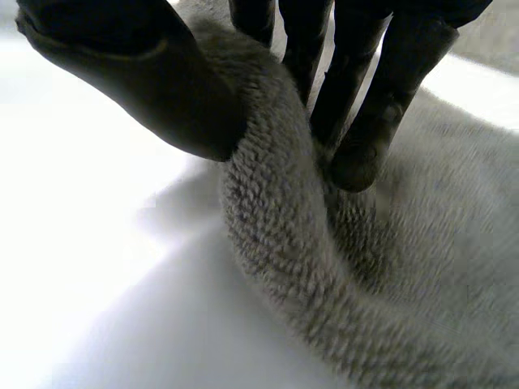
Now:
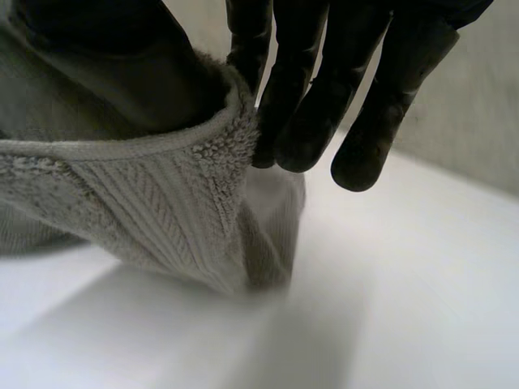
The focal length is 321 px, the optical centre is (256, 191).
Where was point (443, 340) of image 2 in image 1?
out of view
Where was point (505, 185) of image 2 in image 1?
out of view
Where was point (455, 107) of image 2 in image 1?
out of view
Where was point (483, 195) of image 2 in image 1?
out of view
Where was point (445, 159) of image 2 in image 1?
out of view
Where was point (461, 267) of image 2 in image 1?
out of view
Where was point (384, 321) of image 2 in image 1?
out of view
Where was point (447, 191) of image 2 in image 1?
out of view
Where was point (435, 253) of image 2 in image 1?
out of view
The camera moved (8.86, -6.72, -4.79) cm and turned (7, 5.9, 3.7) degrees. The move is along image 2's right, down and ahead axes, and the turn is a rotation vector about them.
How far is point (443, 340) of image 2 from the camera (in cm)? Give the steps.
Match in image 1: out of view, so can't triangulate
Depth ≈ 33.0 cm
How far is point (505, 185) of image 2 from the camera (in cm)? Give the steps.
Match in image 1: out of view, so can't triangulate
Depth ≈ 54.7 cm
